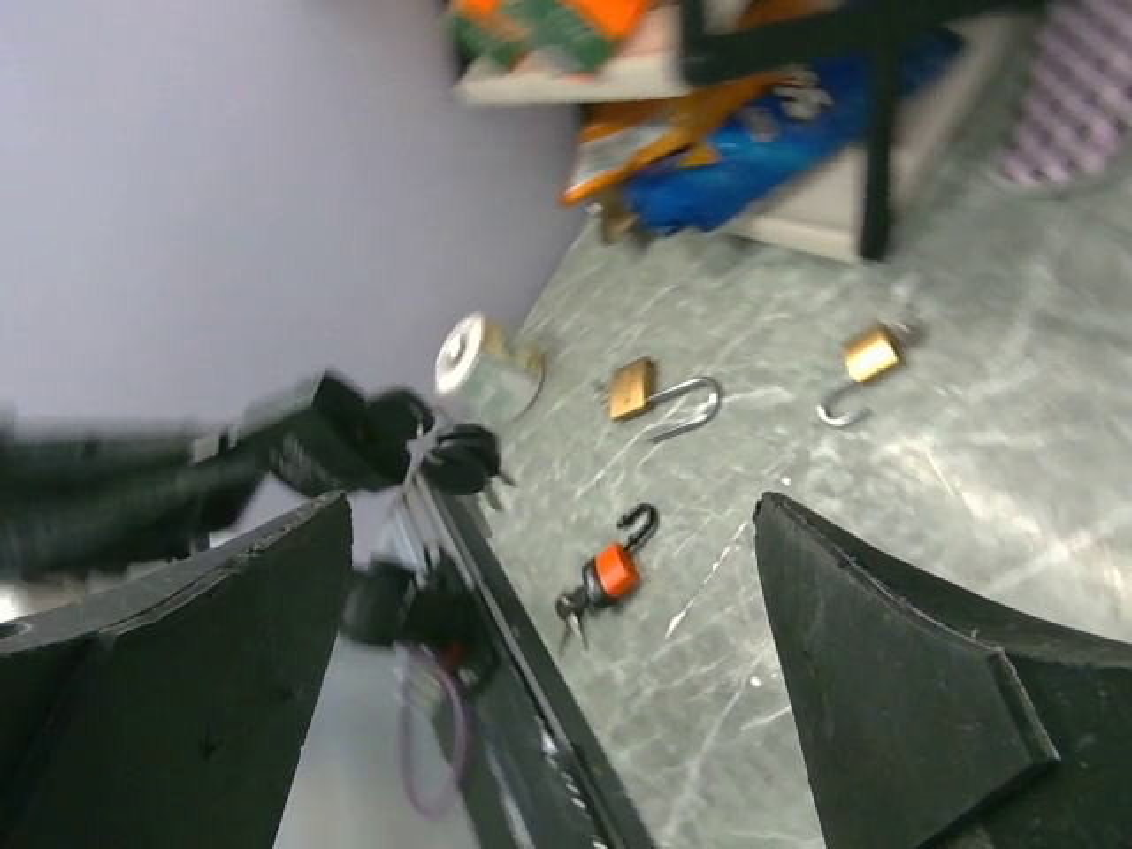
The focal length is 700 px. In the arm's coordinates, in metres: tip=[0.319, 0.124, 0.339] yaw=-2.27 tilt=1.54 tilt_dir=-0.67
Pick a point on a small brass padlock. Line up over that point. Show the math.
Small brass padlock: at (874, 352)
Going straight down, the gripper lands at: (1070, 751)
Gap right in the picture ≈ -0.020 m
Gap up in the picture ≈ 0.257 m
Picture right, in the arm's axes = (cos(yaw), sin(yaw)) = (cos(-2.27), sin(-2.27)) = (-0.644, -0.765)
Picture up, in the arm's axes = (-sin(yaw), cos(yaw)) = (0.765, -0.644)
Move = gap right × picture right + gap up × picture up = -0.020 × (-0.644, -0.765) + 0.257 × (0.765, -0.644) = (0.209, -0.150) m
Goal = tip + move = (0.319, 0.124) + (0.209, -0.150) = (0.528, -0.026) m
Length of the move = √(0.209² + (-0.150)²) = 0.257 m
Lined up to begin with (within 0.02 m)? 0.257 ≥ 0.02, so no
